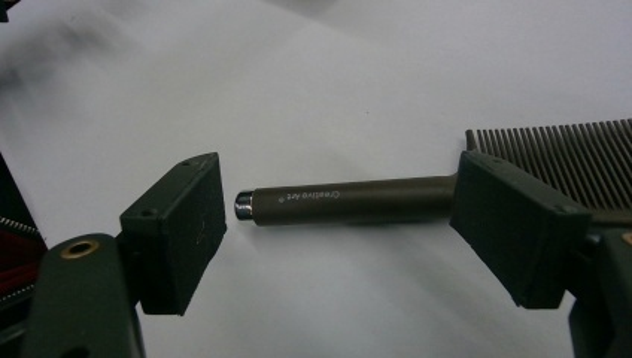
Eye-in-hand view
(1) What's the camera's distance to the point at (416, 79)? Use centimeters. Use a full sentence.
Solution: The z-distance from the camera to the point at (416, 79) is 18.4 centimeters.
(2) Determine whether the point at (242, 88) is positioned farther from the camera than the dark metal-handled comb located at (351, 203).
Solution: yes
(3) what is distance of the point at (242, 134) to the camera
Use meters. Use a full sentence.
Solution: In camera coordinates, the point at (242, 134) has a depth of 0.205 meters.
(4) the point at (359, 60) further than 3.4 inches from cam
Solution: yes
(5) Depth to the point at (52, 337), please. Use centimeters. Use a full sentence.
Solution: From where the picture was taken, the point at (52, 337) is about 4.7 centimeters away.
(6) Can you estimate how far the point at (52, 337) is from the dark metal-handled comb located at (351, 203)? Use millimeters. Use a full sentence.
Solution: distance from the dark metal-handled comb located at (351, 203) to the point at (52, 337) is roughly 110 millimeters
